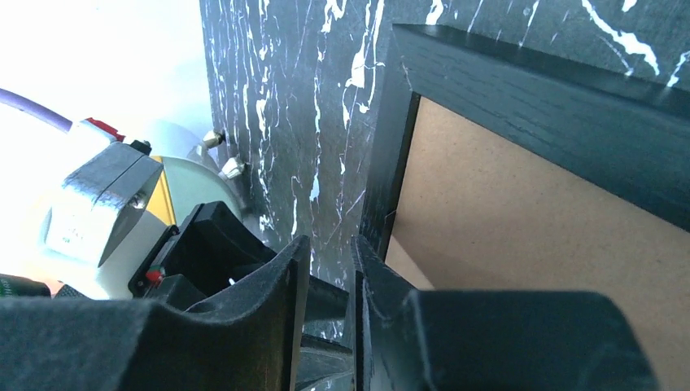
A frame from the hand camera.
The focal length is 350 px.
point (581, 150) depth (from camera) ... 7.9 cm
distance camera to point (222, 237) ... 20.7 cm
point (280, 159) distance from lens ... 33.3 cm
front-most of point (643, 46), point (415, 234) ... point (643, 46)
